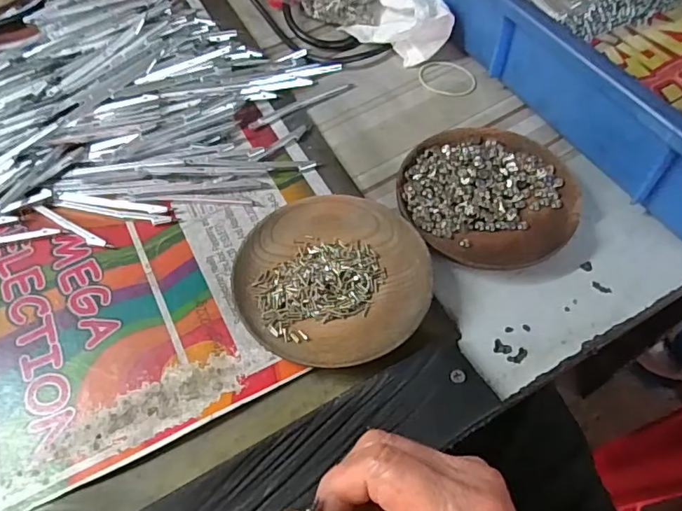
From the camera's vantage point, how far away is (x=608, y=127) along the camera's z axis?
344 mm

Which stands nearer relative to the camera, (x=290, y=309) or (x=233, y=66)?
(x=290, y=309)

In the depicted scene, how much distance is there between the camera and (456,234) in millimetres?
339

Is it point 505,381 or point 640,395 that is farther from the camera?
point 640,395

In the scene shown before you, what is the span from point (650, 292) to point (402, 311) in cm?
15.6

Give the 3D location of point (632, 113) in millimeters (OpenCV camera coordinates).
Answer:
(174, -85, 316)

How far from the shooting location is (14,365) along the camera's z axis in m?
0.300

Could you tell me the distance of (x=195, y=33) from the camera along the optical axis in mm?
411

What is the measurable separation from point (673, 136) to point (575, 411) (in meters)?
0.767

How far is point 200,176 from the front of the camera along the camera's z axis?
14.61 inches

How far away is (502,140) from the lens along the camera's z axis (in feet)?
1.234

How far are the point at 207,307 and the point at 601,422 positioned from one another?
0.839 meters

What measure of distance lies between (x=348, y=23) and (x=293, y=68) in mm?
77

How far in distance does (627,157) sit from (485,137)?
0.092 metres

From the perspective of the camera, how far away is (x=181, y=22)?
40.9 cm

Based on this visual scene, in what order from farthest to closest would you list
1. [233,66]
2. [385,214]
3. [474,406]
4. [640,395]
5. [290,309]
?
[640,395]
[233,66]
[385,214]
[290,309]
[474,406]

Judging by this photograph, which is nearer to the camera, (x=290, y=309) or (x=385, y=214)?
(x=290, y=309)

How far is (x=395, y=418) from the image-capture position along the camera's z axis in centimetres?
27.5

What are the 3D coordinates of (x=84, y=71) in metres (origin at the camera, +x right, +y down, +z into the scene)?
(-0.190, -0.136, 0.389)

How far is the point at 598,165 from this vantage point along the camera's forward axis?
0.371 m

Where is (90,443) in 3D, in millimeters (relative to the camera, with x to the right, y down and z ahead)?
(-131, 98, 274)

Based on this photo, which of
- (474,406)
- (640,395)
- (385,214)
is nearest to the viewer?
(474,406)

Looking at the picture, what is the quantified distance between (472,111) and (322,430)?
0.893ft
